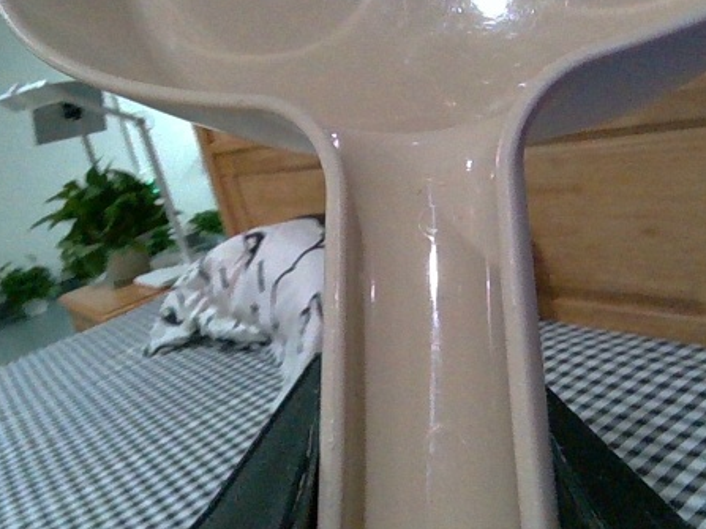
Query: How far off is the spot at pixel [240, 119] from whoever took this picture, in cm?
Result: Approximately 11.0 cm
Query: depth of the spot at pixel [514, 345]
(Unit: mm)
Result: Approximately 78 mm
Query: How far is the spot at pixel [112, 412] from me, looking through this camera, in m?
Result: Approximately 0.946 m
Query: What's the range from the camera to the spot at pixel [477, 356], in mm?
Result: Approximately 85 mm
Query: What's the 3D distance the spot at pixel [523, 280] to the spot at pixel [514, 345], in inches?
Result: Approximately 0.3 in
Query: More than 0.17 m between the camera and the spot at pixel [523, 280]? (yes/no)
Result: No
